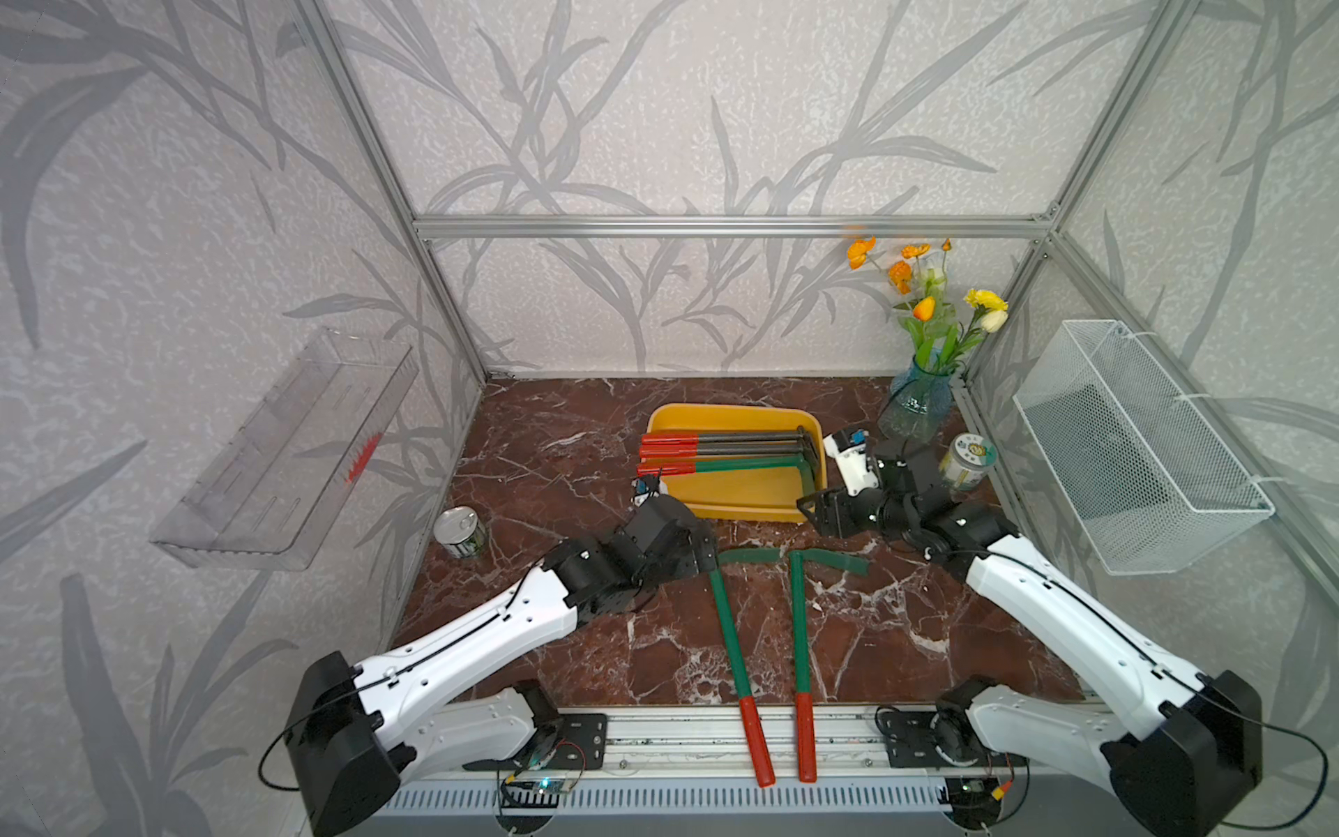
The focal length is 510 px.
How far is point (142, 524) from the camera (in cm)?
52.3
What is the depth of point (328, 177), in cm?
77.7
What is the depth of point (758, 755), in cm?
72.4
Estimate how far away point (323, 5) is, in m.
0.72
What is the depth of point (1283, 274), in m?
0.61
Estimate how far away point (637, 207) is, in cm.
95.6
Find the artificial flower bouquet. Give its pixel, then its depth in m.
(940, 336), 0.966 m
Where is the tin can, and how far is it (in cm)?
(458, 529), 91.9 cm
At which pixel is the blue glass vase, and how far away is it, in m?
(917, 404), 1.019 m
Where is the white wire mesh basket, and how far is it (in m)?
(1164, 502), 0.614 m
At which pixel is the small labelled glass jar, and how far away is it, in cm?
(965, 462), 97.6 cm
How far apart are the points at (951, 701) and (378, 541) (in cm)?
93.6
